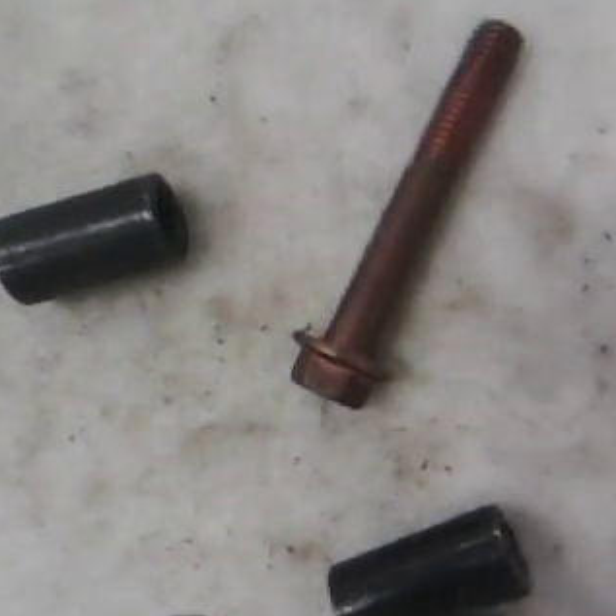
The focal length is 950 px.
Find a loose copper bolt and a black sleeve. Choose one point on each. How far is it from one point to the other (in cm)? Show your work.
Loose copper bolt: pixel (403, 210), depth ≈ 17.3 cm
Black sleeve: pixel (428, 574), depth ≈ 17.0 cm
Gap across the image ≈ 6.6 cm
Depth gap = 17.3 - 17.0 = 0.3 cm
Total distance = √(gap across the image² + depth gap²) = √(6.6² + 0.3²) = 6.6 cm
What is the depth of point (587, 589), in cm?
17.8
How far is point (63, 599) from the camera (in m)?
0.201
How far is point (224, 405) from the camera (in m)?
0.191
